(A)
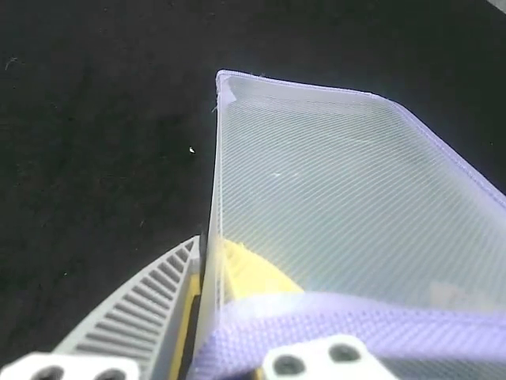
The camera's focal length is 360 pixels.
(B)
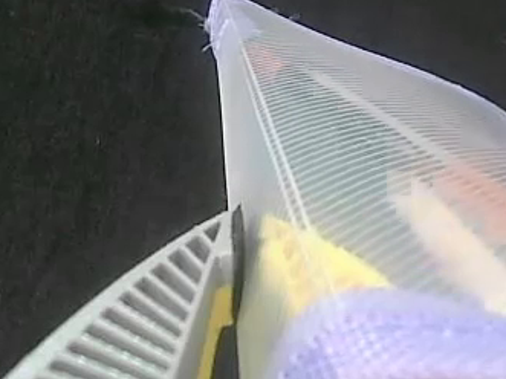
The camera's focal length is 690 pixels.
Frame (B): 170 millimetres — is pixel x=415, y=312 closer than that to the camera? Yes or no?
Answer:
yes
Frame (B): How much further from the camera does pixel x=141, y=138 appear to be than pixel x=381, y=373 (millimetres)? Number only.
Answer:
179
